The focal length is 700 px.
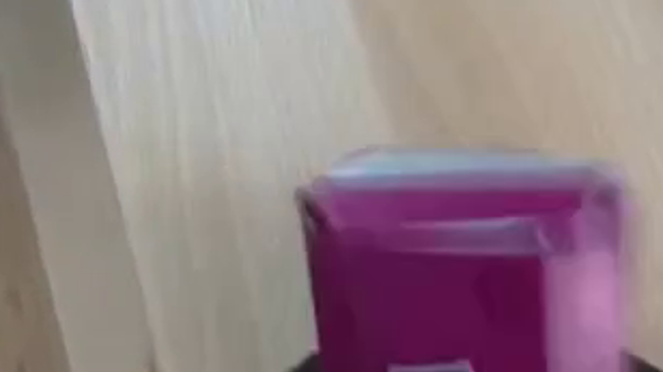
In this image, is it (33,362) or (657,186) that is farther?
(33,362)

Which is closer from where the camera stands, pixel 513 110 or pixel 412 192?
pixel 412 192

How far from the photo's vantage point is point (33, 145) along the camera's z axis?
40.1 centimetres

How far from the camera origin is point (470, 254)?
0.073 meters

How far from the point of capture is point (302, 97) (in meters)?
0.234

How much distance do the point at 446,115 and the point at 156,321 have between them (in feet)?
0.371

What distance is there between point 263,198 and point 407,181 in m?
0.148

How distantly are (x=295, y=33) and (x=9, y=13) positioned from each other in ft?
0.817

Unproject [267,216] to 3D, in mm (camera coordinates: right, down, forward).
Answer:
(-19, 10, 226)

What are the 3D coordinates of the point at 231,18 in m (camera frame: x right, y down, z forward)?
(-0.032, -0.055, 0.244)

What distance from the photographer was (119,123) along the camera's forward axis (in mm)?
238

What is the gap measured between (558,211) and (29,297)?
360 mm

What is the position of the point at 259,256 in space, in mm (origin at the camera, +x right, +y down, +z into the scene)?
(-22, 23, 223)

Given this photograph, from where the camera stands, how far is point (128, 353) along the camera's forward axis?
368 mm

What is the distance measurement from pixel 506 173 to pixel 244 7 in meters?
0.179

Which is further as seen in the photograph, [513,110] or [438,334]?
[513,110]

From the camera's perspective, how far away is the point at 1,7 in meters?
0.422

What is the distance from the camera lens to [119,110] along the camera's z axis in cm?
24.0

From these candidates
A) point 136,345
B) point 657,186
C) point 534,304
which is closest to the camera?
point 534,304

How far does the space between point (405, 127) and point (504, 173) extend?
148 mm

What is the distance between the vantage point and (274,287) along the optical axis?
0.220 metres

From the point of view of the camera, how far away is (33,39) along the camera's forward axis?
416 millimetres

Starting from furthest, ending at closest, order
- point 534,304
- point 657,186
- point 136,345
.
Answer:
point 136,345, point 657,186, point 534,304
